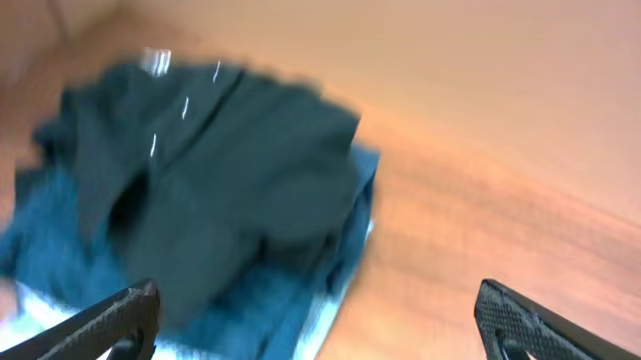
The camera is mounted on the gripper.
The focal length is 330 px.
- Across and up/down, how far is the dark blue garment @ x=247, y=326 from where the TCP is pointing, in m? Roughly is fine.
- Left 0.05 meters and down 0.12 meters.
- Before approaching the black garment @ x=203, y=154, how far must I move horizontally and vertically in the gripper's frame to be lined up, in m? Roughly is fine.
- Left 0.09 meters and down 0.02 meters.
